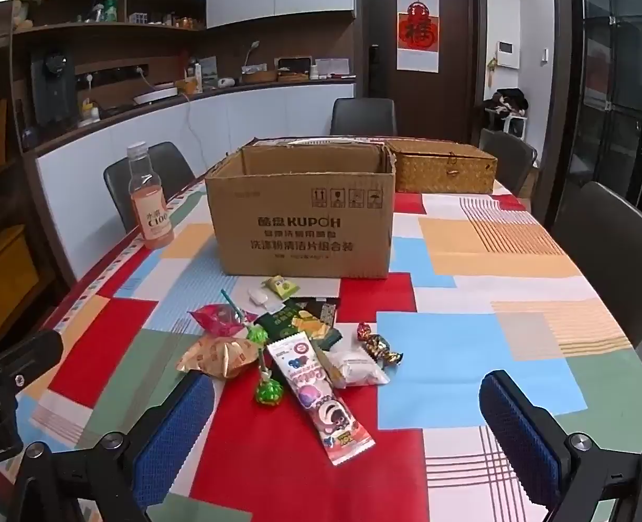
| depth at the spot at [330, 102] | 1953 mm |
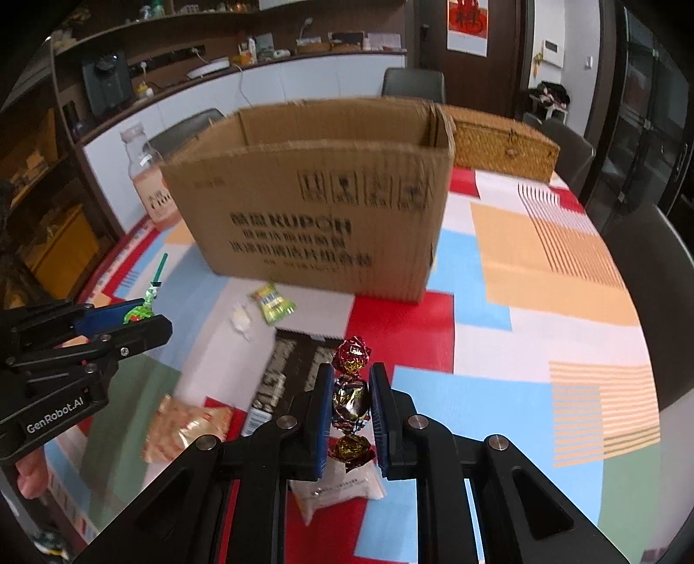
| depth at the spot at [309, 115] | 240 mm |
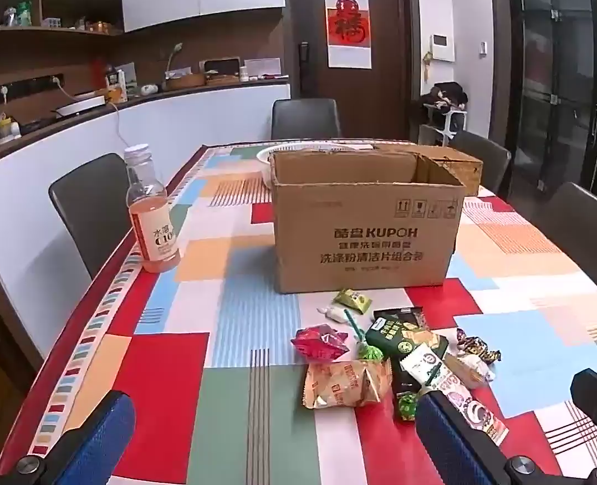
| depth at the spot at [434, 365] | 288 mm |
